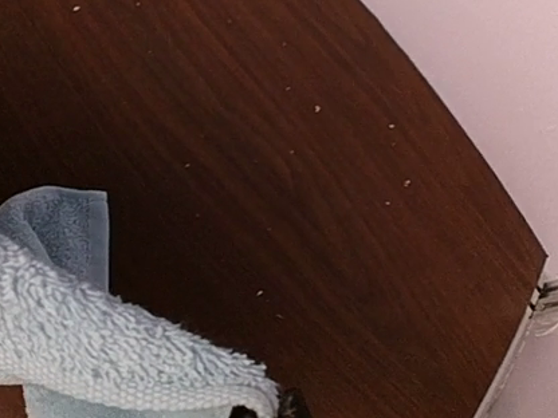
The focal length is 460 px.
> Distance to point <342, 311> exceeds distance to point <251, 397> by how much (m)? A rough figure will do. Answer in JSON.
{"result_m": 0.27}
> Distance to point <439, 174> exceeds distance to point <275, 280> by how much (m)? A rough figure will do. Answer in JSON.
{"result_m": 0.11}
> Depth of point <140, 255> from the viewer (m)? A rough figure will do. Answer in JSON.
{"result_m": 0.29}
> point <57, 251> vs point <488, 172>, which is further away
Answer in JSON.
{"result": "point <488, 172>"}
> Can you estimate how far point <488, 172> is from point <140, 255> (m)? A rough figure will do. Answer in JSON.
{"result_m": 0.40}
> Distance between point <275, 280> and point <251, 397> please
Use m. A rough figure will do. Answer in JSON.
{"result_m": 0.25}
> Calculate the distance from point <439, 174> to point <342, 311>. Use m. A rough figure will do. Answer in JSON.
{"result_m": 0.19}
